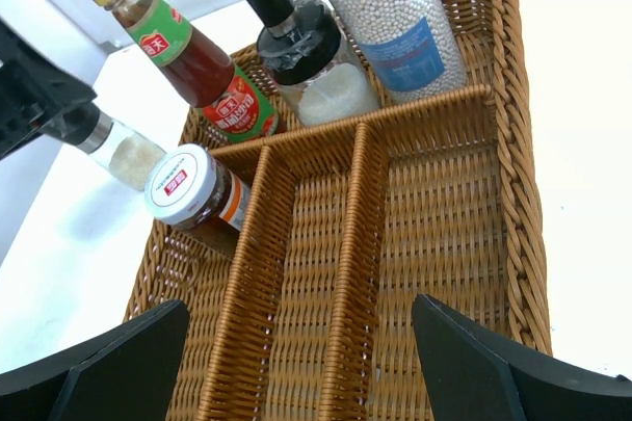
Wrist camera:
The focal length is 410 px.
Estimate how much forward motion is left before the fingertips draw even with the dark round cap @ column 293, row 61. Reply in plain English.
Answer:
In the gripper's forward direction, the gap from the tips to the dark round cap @ column 293, row 61 measures 18.5 cm.
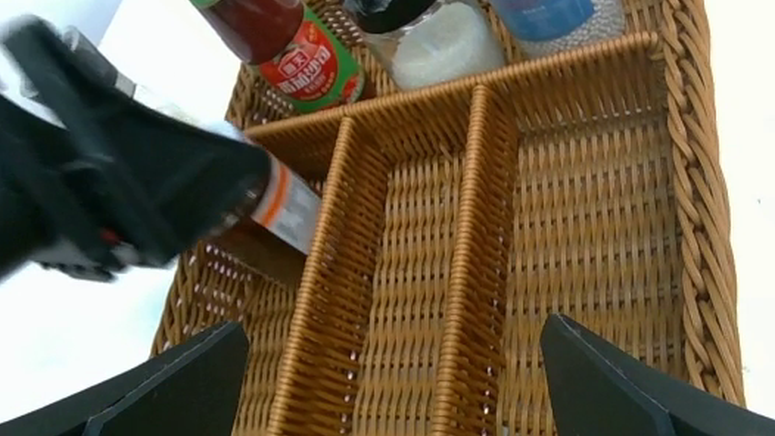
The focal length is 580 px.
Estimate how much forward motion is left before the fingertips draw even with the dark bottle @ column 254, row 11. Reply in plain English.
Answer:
In the gripper's forward direction, the gap from the tips to the dark bottle @ column 254, row 11 measures 23.0 cm.
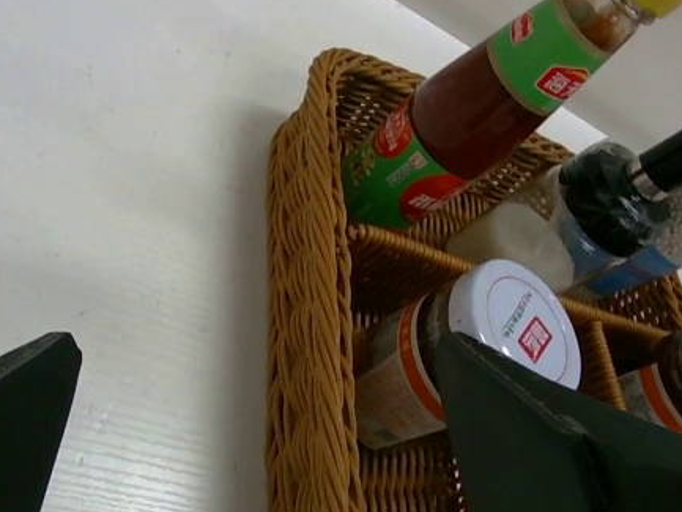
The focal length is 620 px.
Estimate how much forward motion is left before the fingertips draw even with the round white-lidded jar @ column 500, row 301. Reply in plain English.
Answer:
In the gripper's forward direction, the gap from the tips to the round white-lidded jar @ column 500, row 301 measures 6.0 cm.
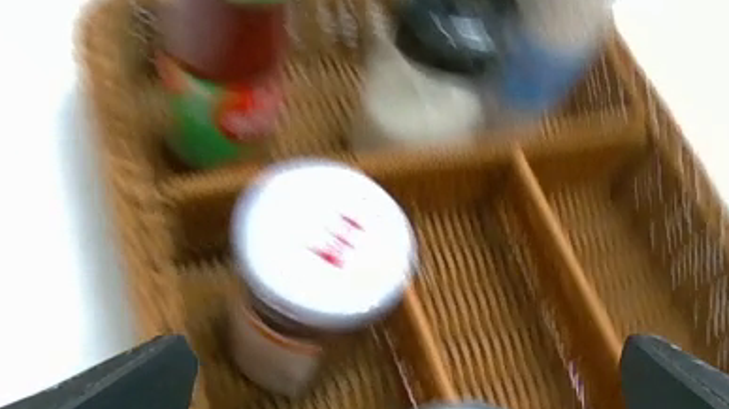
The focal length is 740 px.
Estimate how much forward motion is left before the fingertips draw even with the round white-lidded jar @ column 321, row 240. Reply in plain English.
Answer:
In the gripper's forward direction, the gap from the tips to the round white-lidded jar @ column 321, row 240 measures 9.2 cm.
